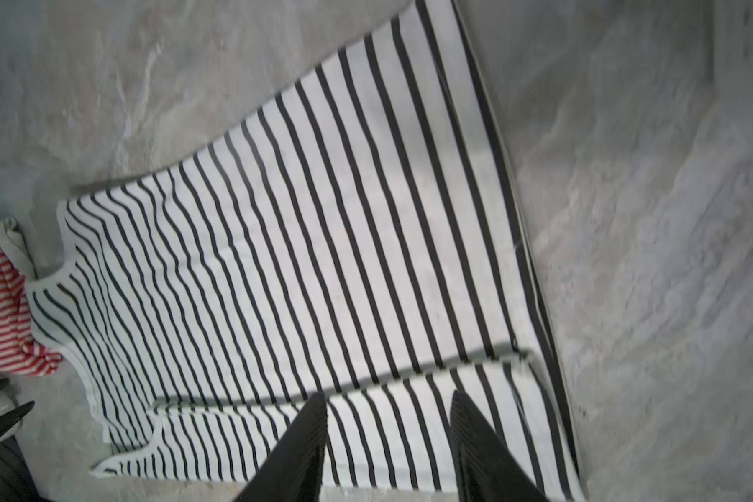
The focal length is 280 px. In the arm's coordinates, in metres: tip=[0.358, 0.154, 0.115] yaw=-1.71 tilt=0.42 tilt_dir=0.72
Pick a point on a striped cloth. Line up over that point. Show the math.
Striped cloth: at (318, 258)
Spot straight below the gripper: (433, 293)
Error right in the image ≈ -0.088 m
Error up in the image ≈ 0.017 m
Image right, in the arm's axes = (cos(yaw), sin(yaw)) = (cos(-1.71), sin(-1.71)) = (-0.139, -0.990)
Image up, in the arm's axes = (-sin(yaw), cos(yaw)) = (0.990, -0.139)
Move = error right · image right + error up · image up = -0.088 · (-0.139, -0.990) + 0.017 · (0.990, -0.139) = (0.029, 0.085) m
New position = tip + move = (0.358, 0.154) + (0.029, 0.085) = (0.387, 0.239) m
Distance to move = √(0.029² + 0.085²) = 0.090 m
Lined up to begin with (within 0.02 m)? 0.090 ≥ 0.02, so no
